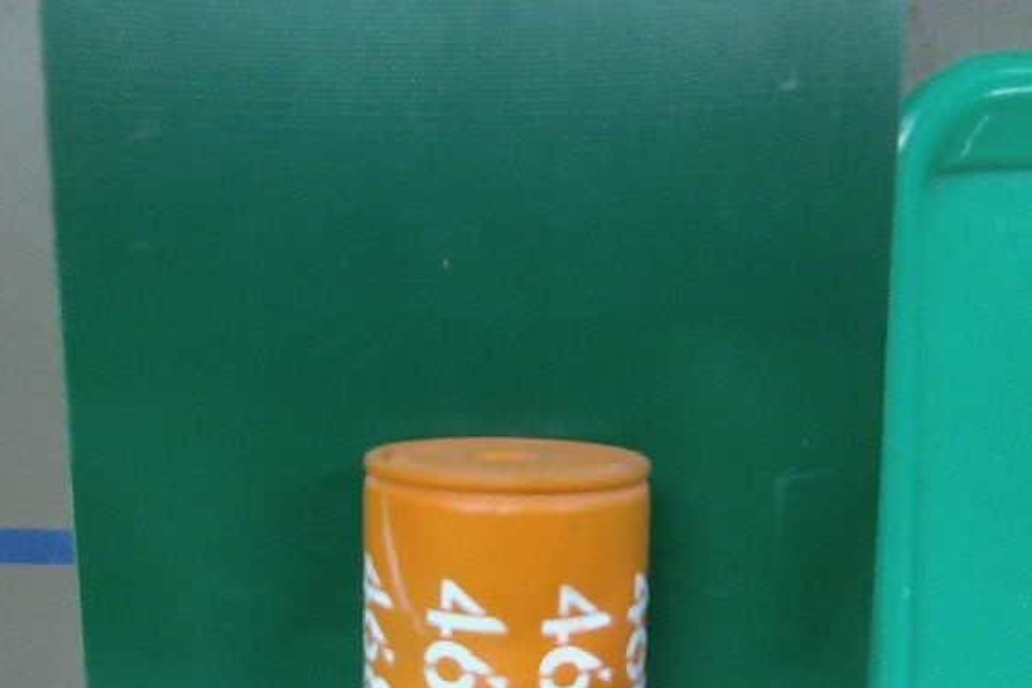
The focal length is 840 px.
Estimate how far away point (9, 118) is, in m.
0.219
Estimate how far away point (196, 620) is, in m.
0.164
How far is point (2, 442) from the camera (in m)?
0.229
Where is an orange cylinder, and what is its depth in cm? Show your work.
Location: (507, 592)
Endpoints: (364, 653), (645, 653)
Size in pixels = 645 - 364 = 281 px
Real size ≈ 4.5 cm
Depth = focal length × real size / size in pixels = 840 × 4.5 / 281 = 13.5 cm
